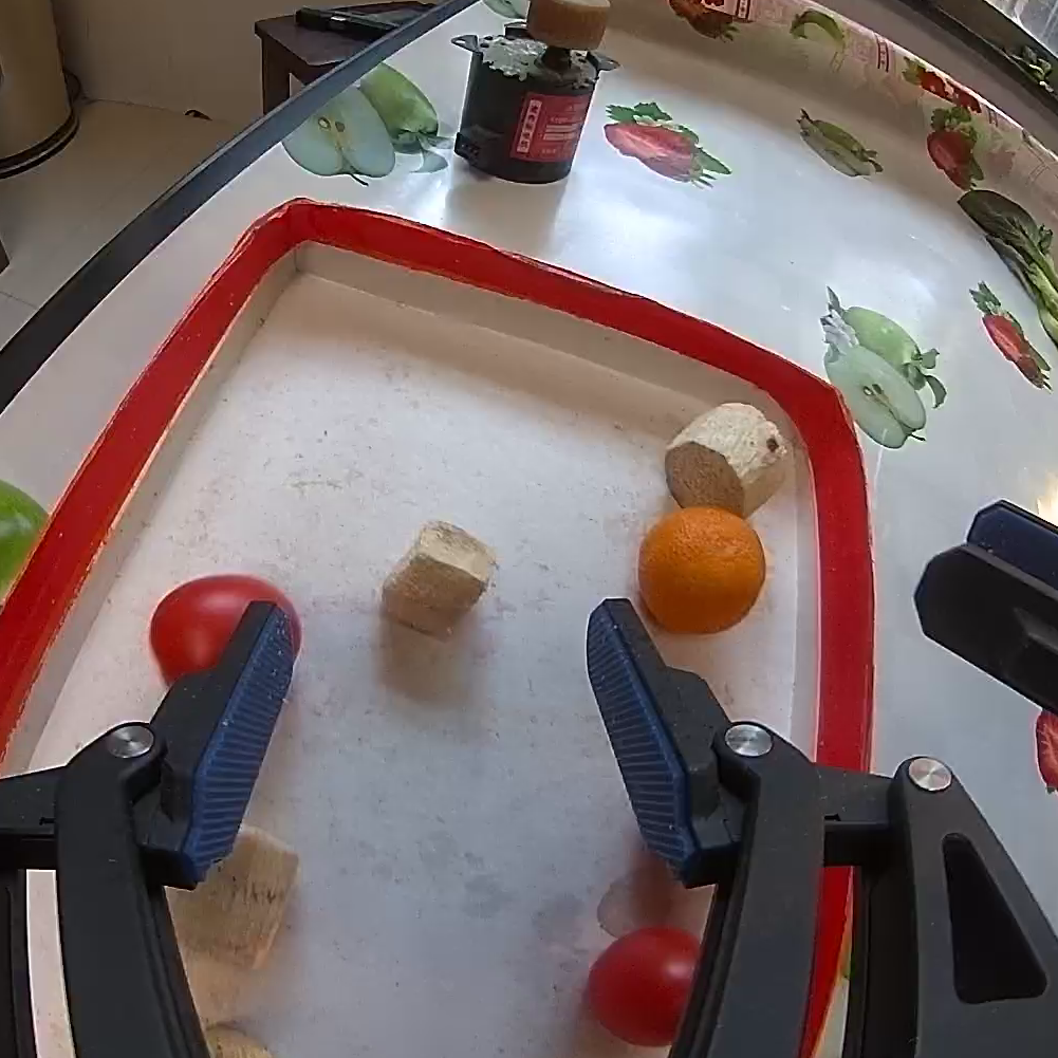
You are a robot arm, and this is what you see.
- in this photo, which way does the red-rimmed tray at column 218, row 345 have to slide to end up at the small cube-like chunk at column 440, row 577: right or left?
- Right
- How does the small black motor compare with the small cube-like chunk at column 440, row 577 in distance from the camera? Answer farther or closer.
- Farther
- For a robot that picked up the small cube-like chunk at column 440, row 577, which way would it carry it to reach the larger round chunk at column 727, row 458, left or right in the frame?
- Right
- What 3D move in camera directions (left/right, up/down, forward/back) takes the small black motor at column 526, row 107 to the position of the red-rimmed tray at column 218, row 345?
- 102 mm to the left, then 114 mm down, then 67 mm back
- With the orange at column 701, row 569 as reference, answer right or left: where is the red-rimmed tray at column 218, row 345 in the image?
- Left
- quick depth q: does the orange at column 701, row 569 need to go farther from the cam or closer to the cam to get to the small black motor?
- Farther
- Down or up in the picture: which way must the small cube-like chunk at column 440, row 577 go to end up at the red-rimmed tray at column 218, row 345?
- Up
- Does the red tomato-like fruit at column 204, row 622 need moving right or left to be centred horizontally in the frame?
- Right
